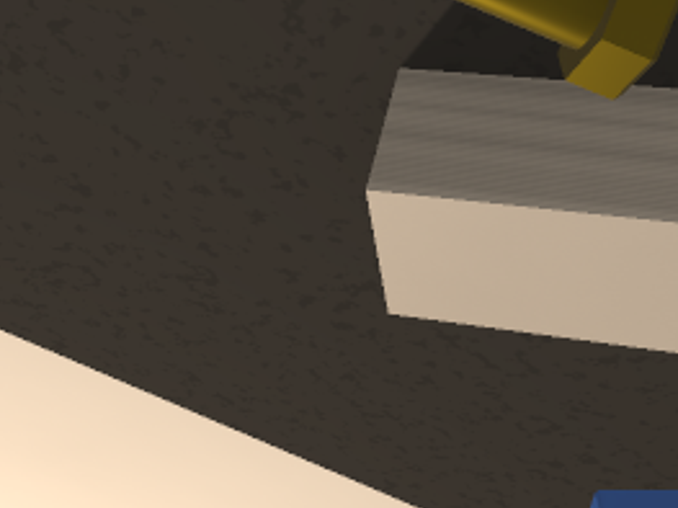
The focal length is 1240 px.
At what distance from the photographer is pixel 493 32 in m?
0.19

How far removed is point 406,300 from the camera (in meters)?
0.21

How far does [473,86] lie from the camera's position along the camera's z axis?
193mm

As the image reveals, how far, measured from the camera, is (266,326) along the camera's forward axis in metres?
0.28

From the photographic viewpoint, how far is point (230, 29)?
0.20 meters

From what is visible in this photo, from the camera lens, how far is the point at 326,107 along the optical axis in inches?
8.22

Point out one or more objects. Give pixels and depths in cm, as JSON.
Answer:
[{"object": "block", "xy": [671, 217], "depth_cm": 17.6}]
